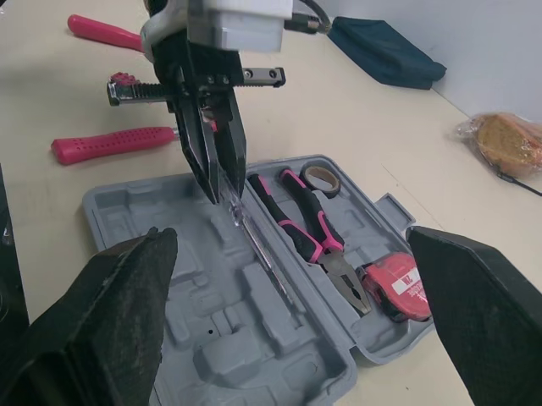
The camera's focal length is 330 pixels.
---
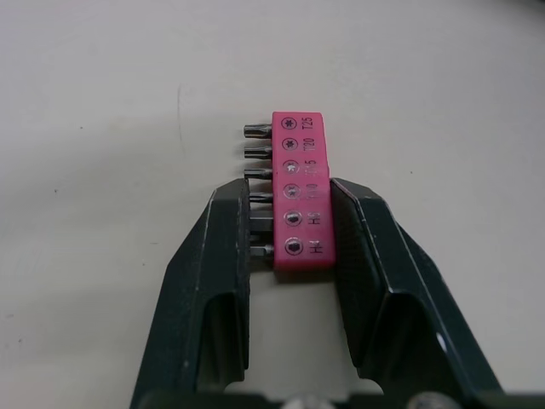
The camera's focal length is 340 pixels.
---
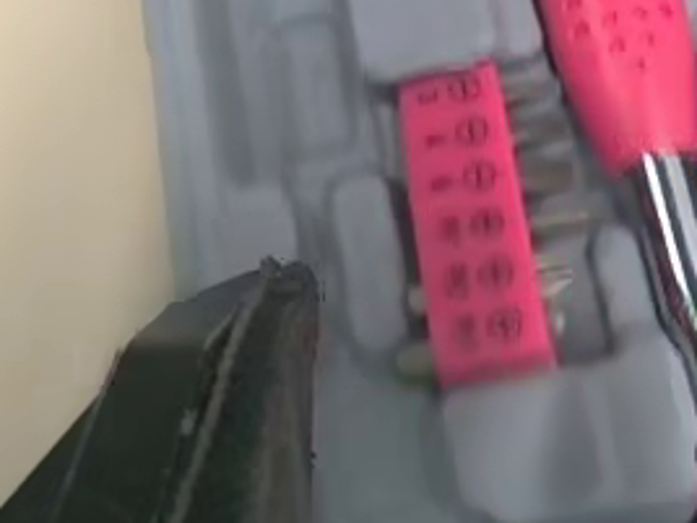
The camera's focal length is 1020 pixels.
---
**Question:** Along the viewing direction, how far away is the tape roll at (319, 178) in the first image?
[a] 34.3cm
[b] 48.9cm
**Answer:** a

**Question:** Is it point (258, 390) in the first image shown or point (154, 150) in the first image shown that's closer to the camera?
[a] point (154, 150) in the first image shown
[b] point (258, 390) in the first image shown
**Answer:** b

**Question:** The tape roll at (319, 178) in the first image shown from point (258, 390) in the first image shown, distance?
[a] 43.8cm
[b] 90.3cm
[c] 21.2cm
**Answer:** c

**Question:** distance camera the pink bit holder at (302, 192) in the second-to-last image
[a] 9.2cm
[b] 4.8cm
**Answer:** a

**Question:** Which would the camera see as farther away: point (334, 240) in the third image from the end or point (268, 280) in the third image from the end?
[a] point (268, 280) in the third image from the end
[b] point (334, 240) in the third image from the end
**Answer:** b

